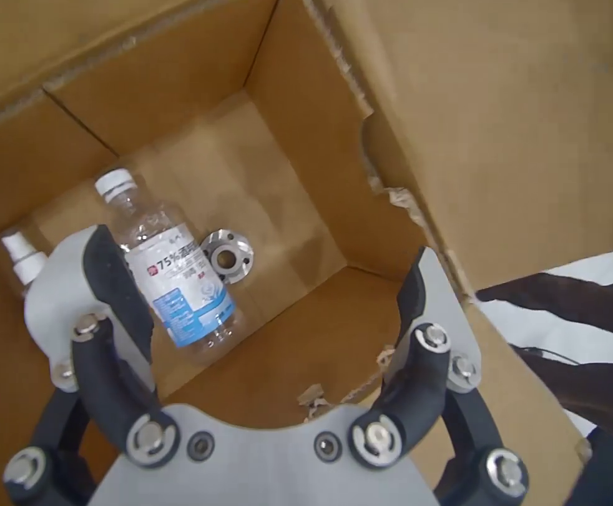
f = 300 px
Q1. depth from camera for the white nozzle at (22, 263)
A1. It's roughly 20.8 cm from the lens.

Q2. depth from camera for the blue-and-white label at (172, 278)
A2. It's roughly 23.1 cm from the lens.

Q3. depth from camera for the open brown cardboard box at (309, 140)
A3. It's roughly 25.7 cm from the lens.

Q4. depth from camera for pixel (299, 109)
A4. It's roughly 23.7 cm from the lens.

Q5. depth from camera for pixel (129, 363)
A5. It's roughly 7.6 cm from the lens.

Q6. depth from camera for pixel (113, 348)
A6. It's roughly 7.0 cm from the lens.

